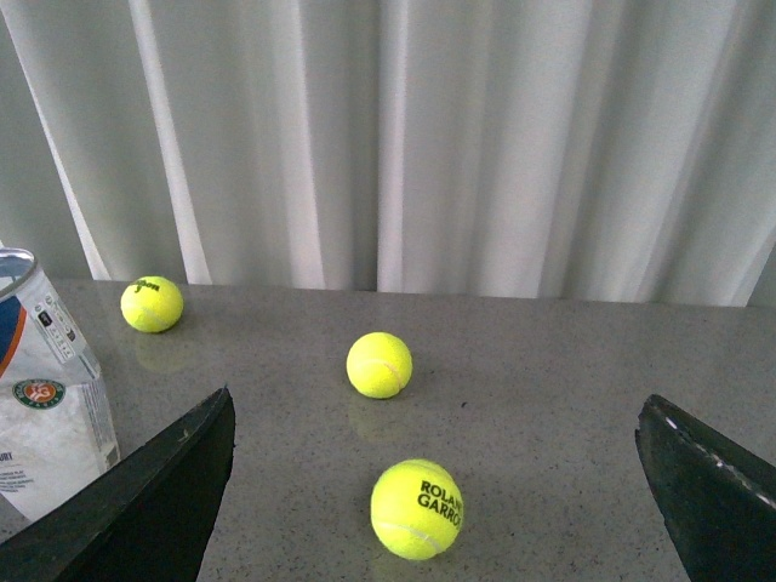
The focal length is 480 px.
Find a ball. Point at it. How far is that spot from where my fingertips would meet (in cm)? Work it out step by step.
Where the fingertips would meet: at (426, 405), depth ≈ 10.0 cm
Ball: at (416, 496), depth ≈ 33.7 cm
Forward = object depth − fingertip depth = 33.7 − 10.0 = 23.7 cm
Right of the fingertips ≈ 1.2 cm
Down from the fingertips ≈ 11.8 cm
Straight-line distance = √(forward² + right² + down²) = √(23.7² + 1.2² + 11.8²) = 26.5 cm
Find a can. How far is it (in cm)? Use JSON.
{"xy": [57, 435], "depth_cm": 32.0}
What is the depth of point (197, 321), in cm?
63.7
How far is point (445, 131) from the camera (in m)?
0.61
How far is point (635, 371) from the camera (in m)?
0.57
